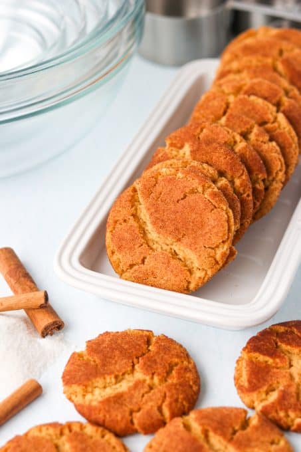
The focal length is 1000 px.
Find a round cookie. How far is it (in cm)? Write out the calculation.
Location: (131, 381)
Edge pixels: (62, 380), (199, 383)
Size in pixels = √((199 - 62)² + (383 - 380)²) = 137 px
Actual size ≈ 7.3 cm
Distance from the camera = focal length × actual size / size in pixels = 1000 × 7.3 / 137 = 53.3 cm
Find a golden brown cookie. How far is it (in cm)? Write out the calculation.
Location: (218, 433)
Edge pixels: (155, 435), (282, 433)
Size in pixels = √((282 - 155)² + (435 - 433)²) = 127 px
Actual size ≈ 6.5 cm
Distance from the camera = focal length × actual size / size in pixels = 1000 × 6.5 / 127 = 51.2 cm
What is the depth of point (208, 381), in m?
0.547
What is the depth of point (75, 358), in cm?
54.8
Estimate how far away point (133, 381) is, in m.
0.531
